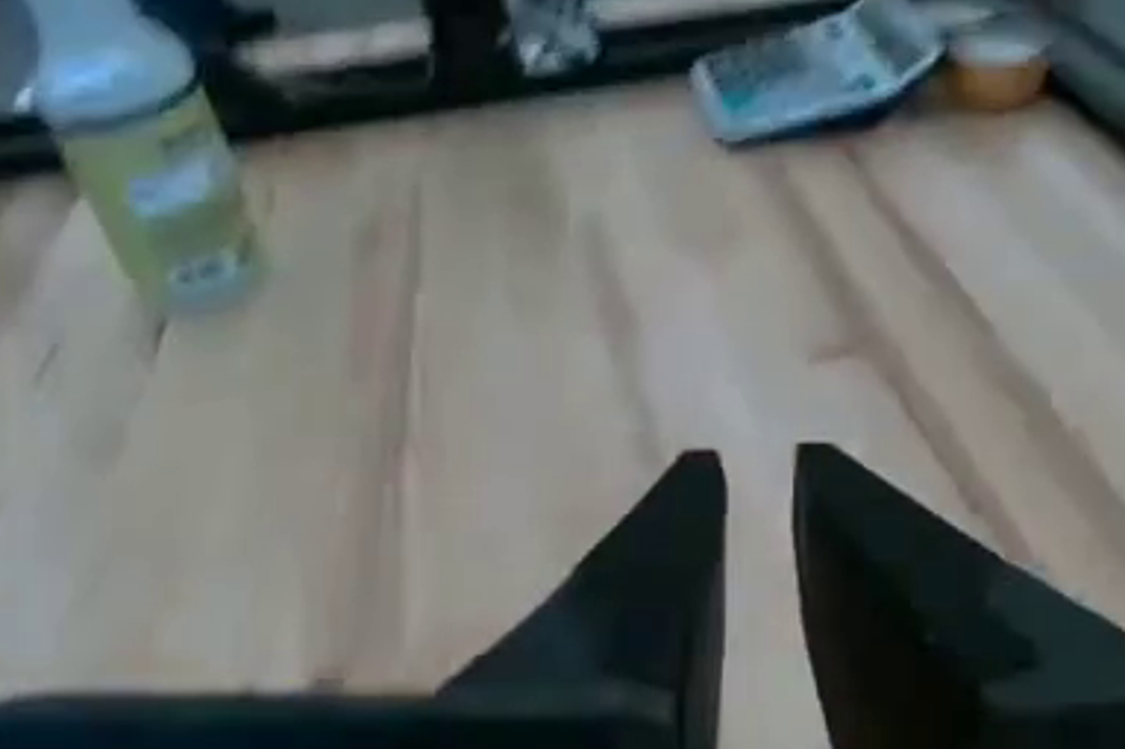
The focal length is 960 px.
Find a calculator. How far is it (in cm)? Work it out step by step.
Pixel: (829, 71)
Opposite edges: (705, 116), (935, 28)
Apparent size = √((935 - 705)² + (116 - 28)²) = 246 px
Real size ≈ 16.6 cm
Depth = focal length × real size / apparent size = 960 × 16.6 / 246 = 64.8 cm
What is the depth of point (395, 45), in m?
0.708
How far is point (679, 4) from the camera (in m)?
0.754
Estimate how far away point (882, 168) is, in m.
0.574
